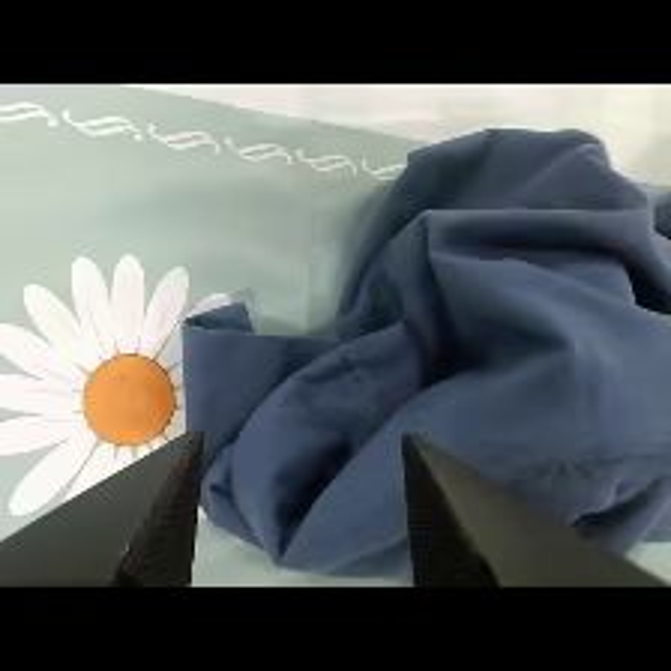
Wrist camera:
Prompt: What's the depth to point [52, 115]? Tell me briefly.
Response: Depth: 0.295 m.

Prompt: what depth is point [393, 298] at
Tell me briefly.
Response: About 0.337 m.

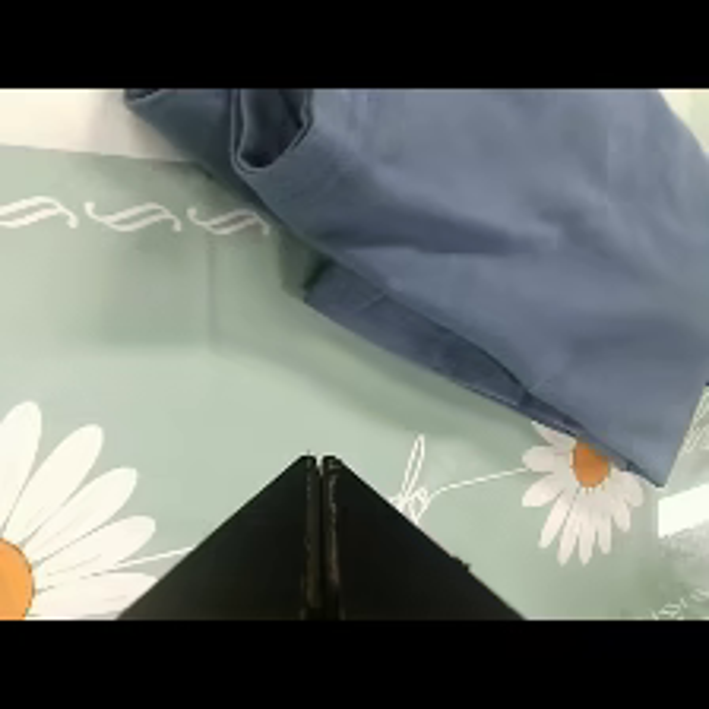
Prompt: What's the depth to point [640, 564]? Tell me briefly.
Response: Depth: 0.455 m.

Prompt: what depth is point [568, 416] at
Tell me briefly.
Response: About 0.368 m.

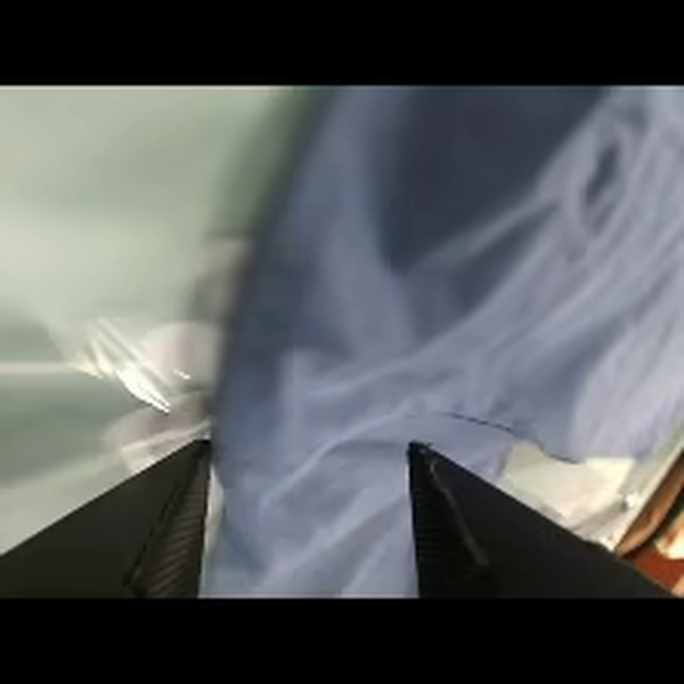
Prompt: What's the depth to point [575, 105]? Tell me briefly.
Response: Depth: 0.234 m.

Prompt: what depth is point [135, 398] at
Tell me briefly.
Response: About 0.162 m.

